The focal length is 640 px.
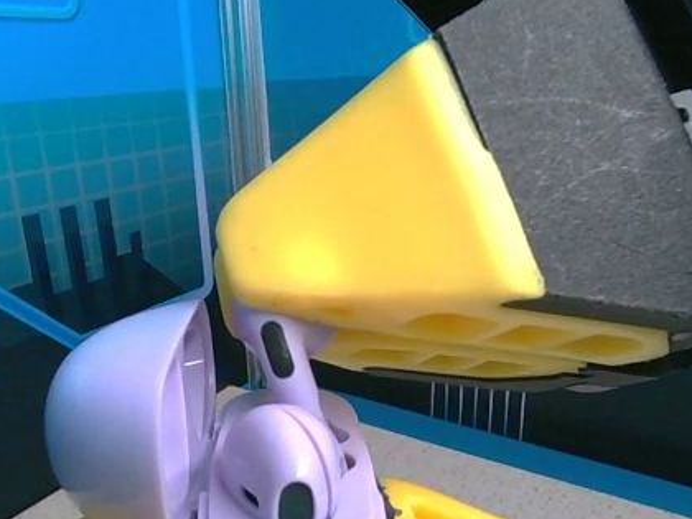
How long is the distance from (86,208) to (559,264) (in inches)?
25.84

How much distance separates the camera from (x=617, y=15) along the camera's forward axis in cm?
9.0

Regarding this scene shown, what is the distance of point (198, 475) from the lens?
0.068 metres

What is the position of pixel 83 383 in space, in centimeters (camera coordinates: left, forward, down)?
(2.6, 6.1, 1.2)

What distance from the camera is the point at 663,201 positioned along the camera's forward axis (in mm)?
82

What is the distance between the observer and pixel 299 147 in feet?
0.274

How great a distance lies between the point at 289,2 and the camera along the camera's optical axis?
77.3 cm

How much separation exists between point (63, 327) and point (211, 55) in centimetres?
37.5

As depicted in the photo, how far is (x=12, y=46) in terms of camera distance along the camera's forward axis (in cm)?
57.1

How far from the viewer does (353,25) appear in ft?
2.423

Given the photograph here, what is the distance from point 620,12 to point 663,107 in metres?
0.015

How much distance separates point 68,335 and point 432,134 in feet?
2.158

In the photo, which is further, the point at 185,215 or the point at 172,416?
the point at 185,215

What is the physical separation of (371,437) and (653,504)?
0.292 metres

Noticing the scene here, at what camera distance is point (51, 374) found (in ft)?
2.093

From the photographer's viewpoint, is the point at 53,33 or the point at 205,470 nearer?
the point at 205,470

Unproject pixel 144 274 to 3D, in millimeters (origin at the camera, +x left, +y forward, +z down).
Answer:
(237, 734, 17)

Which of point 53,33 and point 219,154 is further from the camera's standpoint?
point 219,154

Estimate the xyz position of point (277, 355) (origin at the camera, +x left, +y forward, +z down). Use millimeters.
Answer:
(9, 83, 12)

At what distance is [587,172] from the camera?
8.0 cm

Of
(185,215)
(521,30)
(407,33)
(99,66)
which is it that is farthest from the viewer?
(185,215)

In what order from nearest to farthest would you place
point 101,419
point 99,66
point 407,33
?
1. point 101,419
2. point 99,66
3. point 407,33
